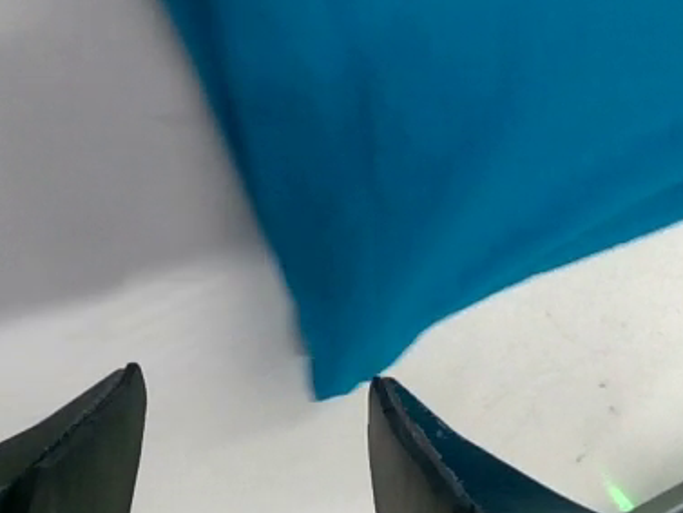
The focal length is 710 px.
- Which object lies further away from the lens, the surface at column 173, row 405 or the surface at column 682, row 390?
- The surface at column 682, row 390.
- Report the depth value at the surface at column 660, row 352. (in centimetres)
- Approx. 26.5 centimeters.
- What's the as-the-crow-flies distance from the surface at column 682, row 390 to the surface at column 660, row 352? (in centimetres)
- Approx. 3.0 centimeters.
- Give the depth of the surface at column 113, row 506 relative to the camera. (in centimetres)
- Approx. 11.8 centimeters.
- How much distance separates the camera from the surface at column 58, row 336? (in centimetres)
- Approx. 16.7 centimeters.
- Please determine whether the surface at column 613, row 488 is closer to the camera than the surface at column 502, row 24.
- No.
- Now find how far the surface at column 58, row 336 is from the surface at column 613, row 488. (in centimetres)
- Approx. 24.0 centimeters.
